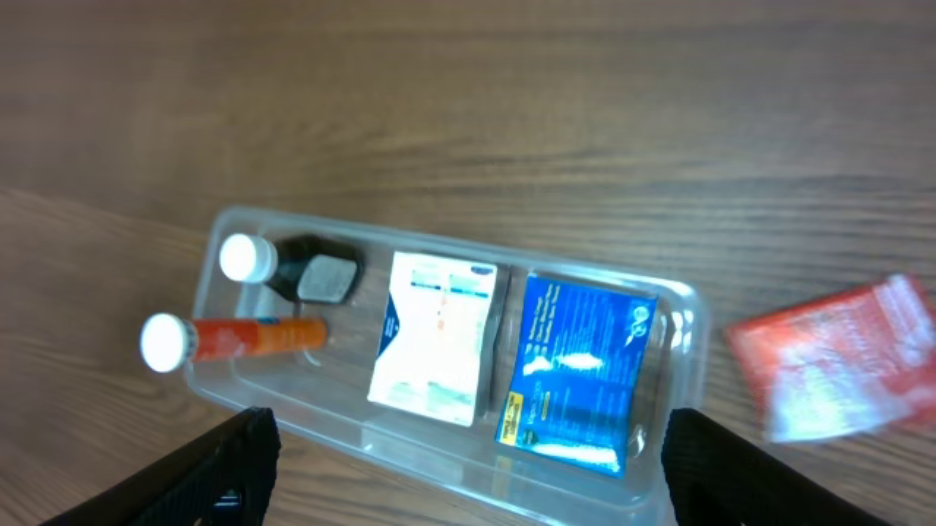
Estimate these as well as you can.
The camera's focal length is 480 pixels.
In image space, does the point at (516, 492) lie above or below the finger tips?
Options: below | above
below

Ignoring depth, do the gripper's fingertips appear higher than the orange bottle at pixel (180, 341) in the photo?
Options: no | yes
no

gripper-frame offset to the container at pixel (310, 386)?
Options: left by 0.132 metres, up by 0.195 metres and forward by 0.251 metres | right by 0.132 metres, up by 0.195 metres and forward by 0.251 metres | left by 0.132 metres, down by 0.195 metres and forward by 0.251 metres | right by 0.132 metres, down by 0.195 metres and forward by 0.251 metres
left by 0.132 metres, down by 0.195 metres and forward by 0.251 metres

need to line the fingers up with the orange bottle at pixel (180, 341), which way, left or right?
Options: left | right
left

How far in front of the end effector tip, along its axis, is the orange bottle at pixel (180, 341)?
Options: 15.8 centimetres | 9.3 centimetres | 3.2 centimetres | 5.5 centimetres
15.8 centimetres

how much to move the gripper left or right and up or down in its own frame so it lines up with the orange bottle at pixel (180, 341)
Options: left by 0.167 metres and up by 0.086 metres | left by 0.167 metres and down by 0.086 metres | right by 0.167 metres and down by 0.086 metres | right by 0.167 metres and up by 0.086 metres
left by 0.167 metres and down by 0.086 metres

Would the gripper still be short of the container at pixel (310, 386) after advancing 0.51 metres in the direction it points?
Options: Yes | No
No

